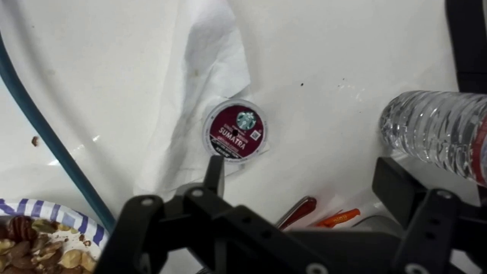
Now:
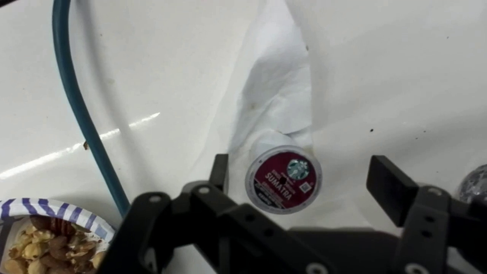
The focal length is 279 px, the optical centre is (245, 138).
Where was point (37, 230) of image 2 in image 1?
out of view
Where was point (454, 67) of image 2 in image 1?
[354, 22]
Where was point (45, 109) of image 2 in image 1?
out of view
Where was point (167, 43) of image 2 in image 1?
[103, 27]
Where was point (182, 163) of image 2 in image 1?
[138, 143]
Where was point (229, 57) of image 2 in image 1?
[166, 34]
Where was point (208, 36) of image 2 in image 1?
[143, 17]
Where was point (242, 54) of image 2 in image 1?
[178, 25]
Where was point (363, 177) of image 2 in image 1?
[303, 127]
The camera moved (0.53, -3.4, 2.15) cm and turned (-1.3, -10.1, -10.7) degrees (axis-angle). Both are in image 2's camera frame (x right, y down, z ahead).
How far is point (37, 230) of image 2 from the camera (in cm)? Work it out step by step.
Same point in image 1: out of view, so can't triangulate
Depth by eye ~ 22.5 cm
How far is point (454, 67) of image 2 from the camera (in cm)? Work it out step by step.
Same point in image 1: (354, 22)
Lens distortion: small
Without the rotation = (354, 22) rotated by (1.3, 10.1, 10.7) degrees = (440, 32)
Shift in y = 32 - 67 = -35 px
Pixels from centre = 32 - 138 = -106 px
Depth = (focal length * move down - pixels from centre * move ahead) / shift = (279 * (-3.4) - (-106) * 2.15) / (-35) = (-948.6 - (-227.9)) / (-35) = -720.7 / (-35) = 20.6 cm
